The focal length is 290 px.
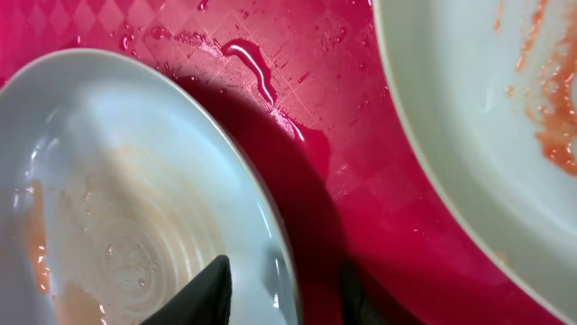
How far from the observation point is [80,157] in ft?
0.43

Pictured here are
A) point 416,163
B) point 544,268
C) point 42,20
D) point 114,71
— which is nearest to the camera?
point 544,268

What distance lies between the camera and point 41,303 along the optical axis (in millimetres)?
155

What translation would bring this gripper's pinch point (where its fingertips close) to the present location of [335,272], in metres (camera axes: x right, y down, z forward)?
(0.017, 0.002, 0.003)

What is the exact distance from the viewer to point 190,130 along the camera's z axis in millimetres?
104

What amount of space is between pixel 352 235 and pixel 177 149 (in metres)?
0.07

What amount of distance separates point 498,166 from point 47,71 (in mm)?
158

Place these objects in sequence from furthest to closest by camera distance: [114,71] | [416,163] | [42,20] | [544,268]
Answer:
[42,20] → [114,71] → [416,163] → [544,268]

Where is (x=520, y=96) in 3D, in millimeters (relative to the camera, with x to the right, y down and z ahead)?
(55, -15, 68)

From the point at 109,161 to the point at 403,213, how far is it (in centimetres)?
11.8

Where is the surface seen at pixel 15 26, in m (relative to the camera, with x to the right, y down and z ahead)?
(-0.139, -0.069, 0.149)

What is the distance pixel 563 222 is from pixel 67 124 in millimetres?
180

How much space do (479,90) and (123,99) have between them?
0.389ft

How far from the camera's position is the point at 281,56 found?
0.319 feet

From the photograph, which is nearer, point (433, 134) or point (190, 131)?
point (433, 134)

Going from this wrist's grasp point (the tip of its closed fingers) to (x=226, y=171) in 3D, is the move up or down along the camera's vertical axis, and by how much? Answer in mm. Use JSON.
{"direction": "up", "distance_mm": 31}

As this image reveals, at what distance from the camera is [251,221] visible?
99 millimetres

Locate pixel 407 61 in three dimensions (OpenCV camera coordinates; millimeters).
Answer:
(27, -22, 65)

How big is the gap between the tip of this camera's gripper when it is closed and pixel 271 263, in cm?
0.5

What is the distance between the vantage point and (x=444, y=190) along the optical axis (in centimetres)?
6.2

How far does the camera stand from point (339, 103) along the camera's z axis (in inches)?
3.61

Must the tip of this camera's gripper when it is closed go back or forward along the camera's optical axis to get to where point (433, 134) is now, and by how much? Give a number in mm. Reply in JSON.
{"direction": "back", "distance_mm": 28}

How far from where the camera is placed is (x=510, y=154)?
0.07 metres

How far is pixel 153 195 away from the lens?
116 mm

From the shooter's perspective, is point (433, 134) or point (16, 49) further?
point (16, 49)

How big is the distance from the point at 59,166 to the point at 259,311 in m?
0.12

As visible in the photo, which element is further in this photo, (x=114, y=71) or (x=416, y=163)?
(x=114, y=71)
